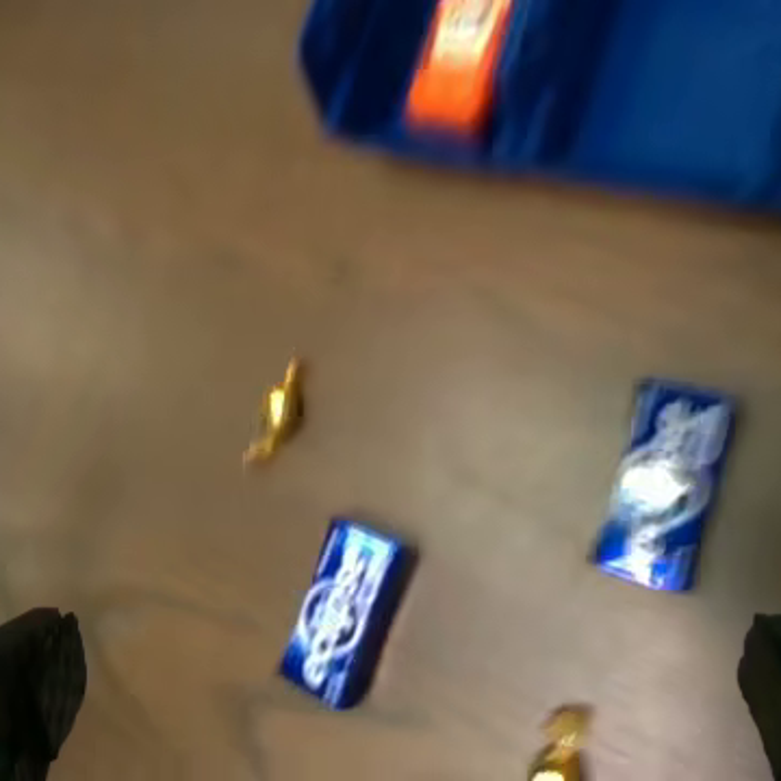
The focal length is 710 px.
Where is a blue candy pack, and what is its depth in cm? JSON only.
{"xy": [680, 430], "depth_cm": 26.2}
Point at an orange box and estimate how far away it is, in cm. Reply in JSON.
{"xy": [454, 79], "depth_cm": 30.1}
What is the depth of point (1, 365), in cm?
45.3
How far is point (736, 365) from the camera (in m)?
0.283
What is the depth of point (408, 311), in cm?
34.6
